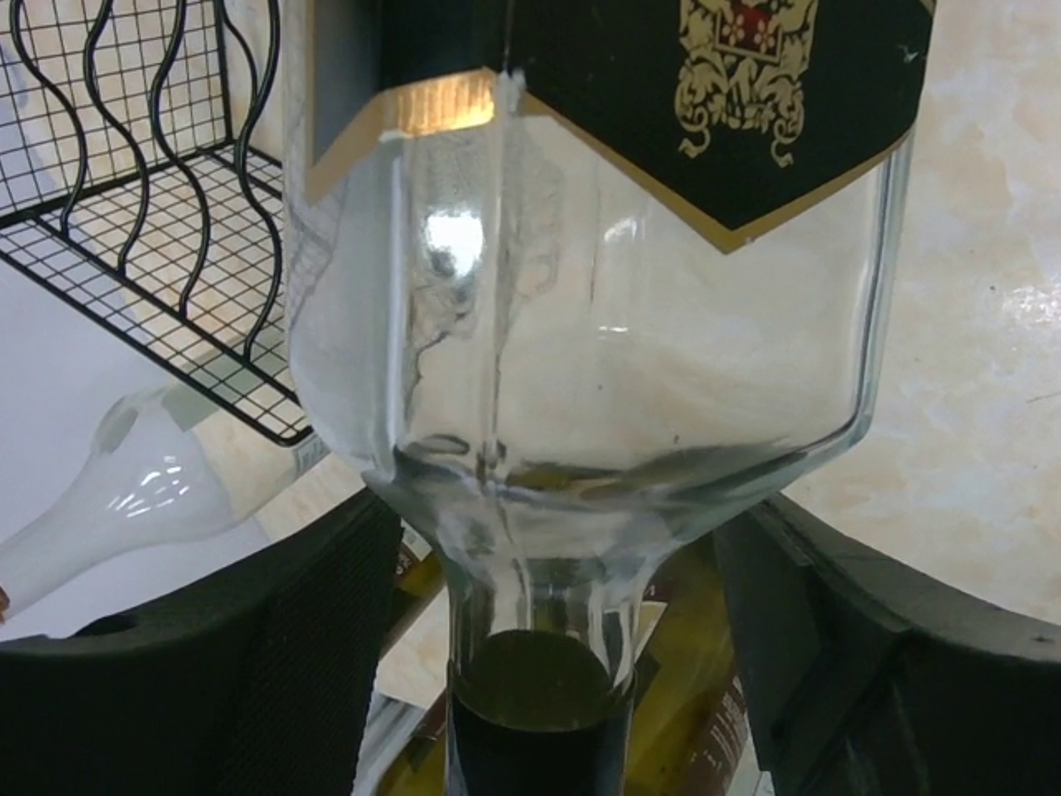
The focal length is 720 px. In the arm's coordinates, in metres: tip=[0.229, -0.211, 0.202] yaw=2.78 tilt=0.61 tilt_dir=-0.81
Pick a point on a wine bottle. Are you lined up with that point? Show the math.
Wine bottle: pixel (179, 473)
Where the gripper would land, going straight down: (821, 214)
Gap right in the image ≈ -0.248 m
Gap up in the image ≈ -0.138 m
Image right, in the arm's axes = (cos(yaw), sin(yaw)) = (cos(2.78), sin(2.78)) = (-0.935, 0.354)
Image up, in the arm's axes = (-sin(yaw), cos(yaw)) = (-0.354, -0.935)
Move = gap right · image right + gap up · image up = -0.248 · (-0.935, 0.354) + (-0.138) · (-0.354, -0.935) = (0.281, 0.041) m
New position = tip + move = (0.229, -0.211) + (0.281, 0.041) = (0.510, -0.170) m
Length of the move = √(0.281² + 0.041²) = 0.284 m
Lined up (within 0.02 m)? 0.284 ≥ 0.02, so no
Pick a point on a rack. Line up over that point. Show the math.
Rack: pixel (111, 183)
Where the gripper would land, going straight down: (821, 214)
Gap right in the image ≈ -0.340 m
Gap up in the image ≈ -0.024 m, after correcting for the viewing angle (in raw pixels, the point is above the landing spot)
Image right, in the arm's axes = (cos(yaw), sin(yaw)) = (cos(2.78), sin(2.78)) = (-0.935, 0.354)
Image up, in the arm's axes = (-sin(yaw), cos(yaw)) = (-0.354, -0.935)
Move = gap right · image right + gap up · image up = -0.340 · (-0.935, 0.354) + (-0.024) · (-0.354, -0.935) = (0.326, -0.098) m
New position = tip + move = (0.229, -0.211) + (0.326, -0.098) = (0.555, -0.309) m
Length of the move = √(0.326² + (-0.098)²) = 0.340 m
Already lined up (within 0.02 m)? 0.340 ≥ 0.02, so no
